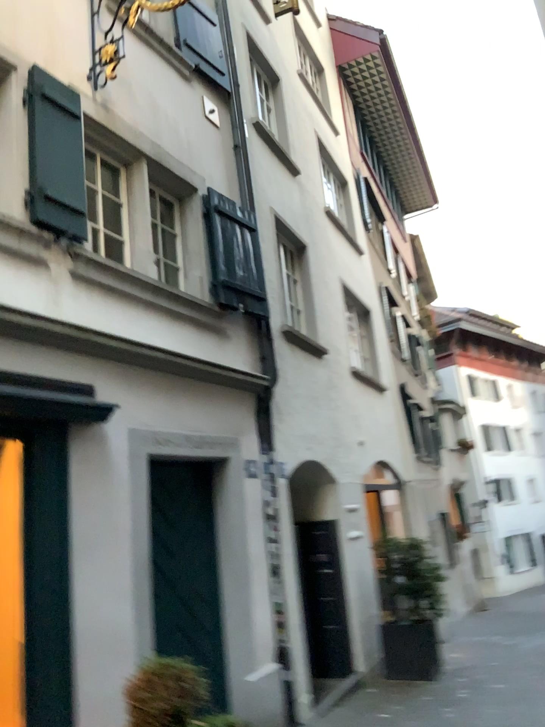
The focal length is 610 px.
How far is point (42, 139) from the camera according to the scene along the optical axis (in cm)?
397

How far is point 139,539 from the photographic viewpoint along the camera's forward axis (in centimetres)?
406

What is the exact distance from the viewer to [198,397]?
4961 mm

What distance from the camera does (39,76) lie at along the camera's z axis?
4078mm

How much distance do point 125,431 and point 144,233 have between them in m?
1.75

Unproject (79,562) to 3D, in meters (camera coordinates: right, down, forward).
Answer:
(-1.13, 1.21, 3.58)

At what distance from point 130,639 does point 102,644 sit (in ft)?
0.78

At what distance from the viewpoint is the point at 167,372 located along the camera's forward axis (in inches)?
184

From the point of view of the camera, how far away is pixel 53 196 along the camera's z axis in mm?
3910

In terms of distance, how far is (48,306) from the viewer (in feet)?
12.3

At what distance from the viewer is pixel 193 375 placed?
494 centimetres

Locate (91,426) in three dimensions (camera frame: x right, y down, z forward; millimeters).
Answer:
(-1140, 443, 3854)

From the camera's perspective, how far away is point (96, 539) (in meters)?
3.71

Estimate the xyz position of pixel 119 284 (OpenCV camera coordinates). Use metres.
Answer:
(-1.10, -0.52, 4.40)

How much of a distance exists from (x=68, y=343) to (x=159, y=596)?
1754 mm
